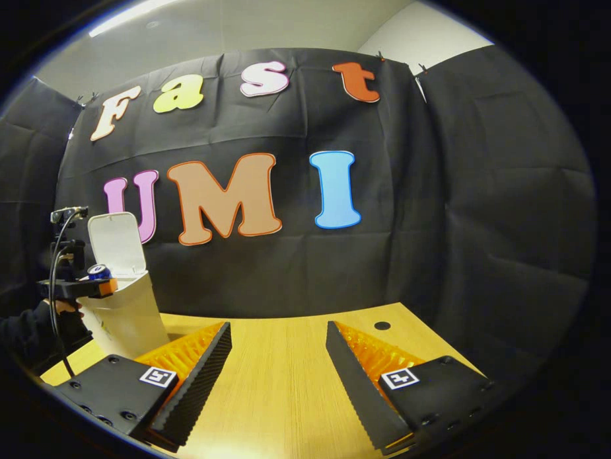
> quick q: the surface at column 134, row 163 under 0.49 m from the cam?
no
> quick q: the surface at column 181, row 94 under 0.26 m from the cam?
no
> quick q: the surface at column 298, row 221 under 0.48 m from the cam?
no
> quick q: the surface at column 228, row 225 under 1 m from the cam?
yes
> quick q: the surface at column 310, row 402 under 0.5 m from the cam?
yes
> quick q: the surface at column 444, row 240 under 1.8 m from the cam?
yes
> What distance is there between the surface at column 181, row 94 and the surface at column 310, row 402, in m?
about 1.211 m
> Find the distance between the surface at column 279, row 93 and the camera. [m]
about 0.662 m
